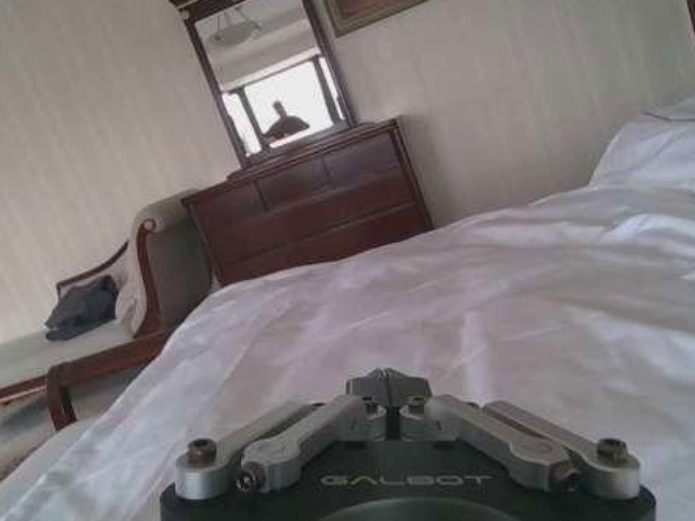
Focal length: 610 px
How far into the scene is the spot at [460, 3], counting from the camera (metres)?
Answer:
3.15 metres
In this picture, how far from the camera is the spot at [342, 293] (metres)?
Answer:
1.22 metres
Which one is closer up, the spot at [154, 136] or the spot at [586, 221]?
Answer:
the spot at [586, 221]
